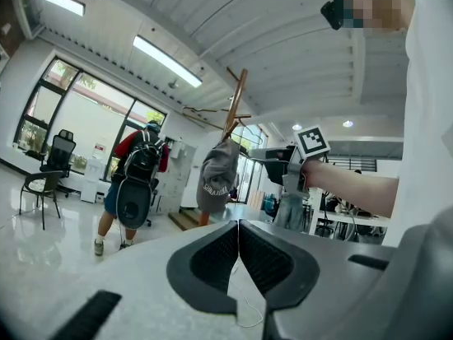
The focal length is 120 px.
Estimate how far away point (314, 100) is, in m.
2.06
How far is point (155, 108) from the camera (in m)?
3.17
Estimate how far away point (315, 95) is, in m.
1.94
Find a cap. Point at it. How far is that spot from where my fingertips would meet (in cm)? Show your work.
Where the fingertips would meet: pixel (241, 216), depth ≈ 11.0 cm
Cap: pixel (219, 165), depth ≈ 48.7 cm
Forward = object depth - fingertip depth = 48.7 - 11.0 = 37.7 cm
Right of the fingertips ≈ -6.1 cm
Down from the fingertips ≈ -2.8 cm
Straight-line distance = √(forward² + right² + down²) = √(37.7² + (-6.1)² + (-2.8)²) = 38.3 cm
